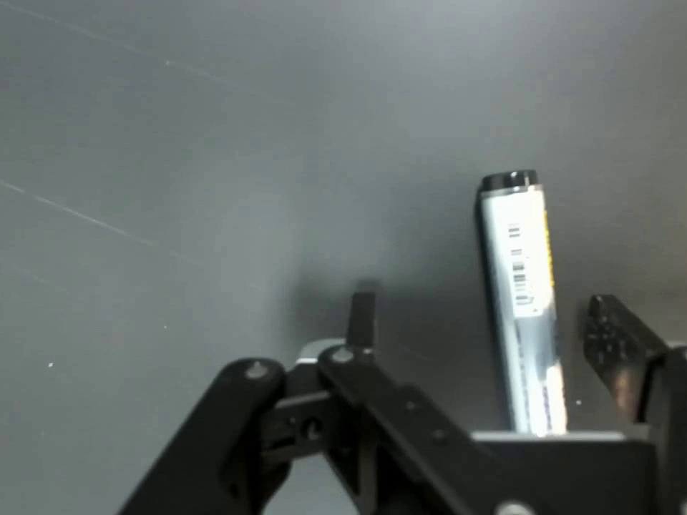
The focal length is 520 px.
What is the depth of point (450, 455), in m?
0.082
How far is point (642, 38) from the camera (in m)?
0.167
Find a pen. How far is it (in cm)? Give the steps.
Position in the image: (524, 301)
Opposite edges: (489, 308), (555, 300)
Apparent size = √((555 - 489)² + (308 - 300)²) = 66 px
Real size ≈ 2.0 cm
Distance from the camera = focal length · real size / apparent size = 520 · 2.0 / 66 = 15.8 cm
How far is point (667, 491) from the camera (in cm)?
7.3
